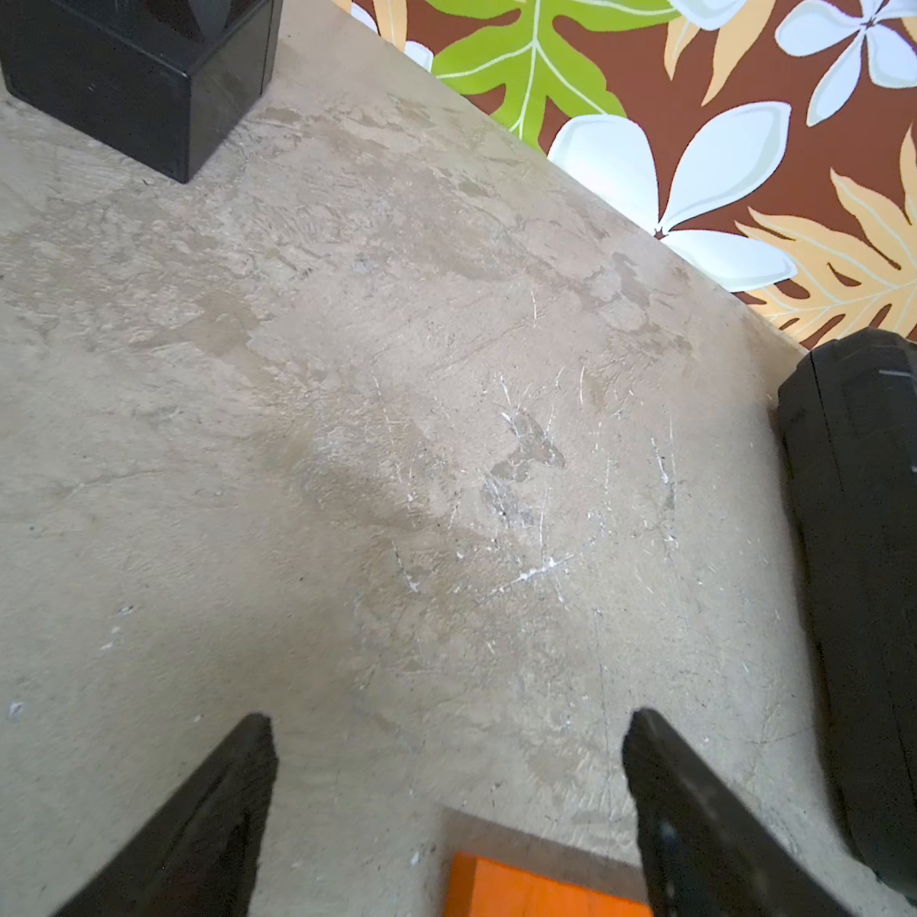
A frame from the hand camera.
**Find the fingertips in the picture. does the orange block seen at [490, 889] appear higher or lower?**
lower

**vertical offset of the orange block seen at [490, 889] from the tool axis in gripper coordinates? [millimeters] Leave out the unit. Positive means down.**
71

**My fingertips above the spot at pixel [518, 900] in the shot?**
yes

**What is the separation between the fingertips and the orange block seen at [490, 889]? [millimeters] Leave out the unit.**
72

